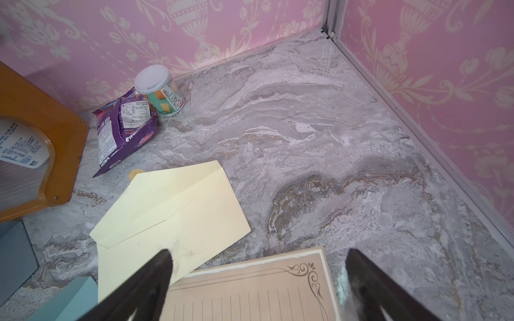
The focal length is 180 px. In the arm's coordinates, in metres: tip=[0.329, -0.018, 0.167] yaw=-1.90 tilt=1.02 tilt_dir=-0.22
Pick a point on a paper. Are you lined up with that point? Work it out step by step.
Paper: pixel (281, 286)
Where the gripper would land if lowered vertically: (278, 269)
Offset right in the image ≈ 0.002 m
Offset up in the image ≈ -0.017 m
Image right, in the arm's axes = (cos(yaw), sin(yaw)) = (cos(-1.90), sin(-1.90)) = (-0.323, -0.946)
Image up, in the arm's axes = (-sin(yaw), cos(yaw)) = (0.946, -0.323)
Move = offset right · image right + offset up · image up = 0.002 · (-0.323, -0.946) + (-0.017) · (0.946, -0.323) = (-0.017, 0.004) m
Target = tip + move = (0.329, -0.018) + (-0.017, 0.004) = (0.312, -0.014) m
Distance to move = √((-0.017)² + 0.004²) = 0.017 m
Lined up (within 0.02 m)? 0.017 < 0.02, so yes
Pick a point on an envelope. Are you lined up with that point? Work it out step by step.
Envelope: pixel (177, 211)
Where the gripper would land if lowered vertically: (278, 269)
Offset right in the image ≈ -0.155 m
Offset up in the image ≈ 0.073 m
Image right, in the arm's axes = (cos(yaw), sin(yaw)) = (cos(-1.90), sin(-1.90)) = (-0.323, -0.946)
Image up, in the arm's axes = (-sin(yaw), cos(yaw)) = (0.946, -0.323)
Move = offset right · image right + offset up · image up = -0.155 · (-0.323, -0.946) + 0.073 · (0.946, -0.323) = (0.119, 0.123) m
Target = tip + move = (0.329, -0.018) + (0.119, 0.123) = (0.448, 0.105) m
Distance to move = √(0.119² + 0.123²) = 0.171 m
Lined up (within 0.02 m)? 0.171 ≥ 0.02, so no
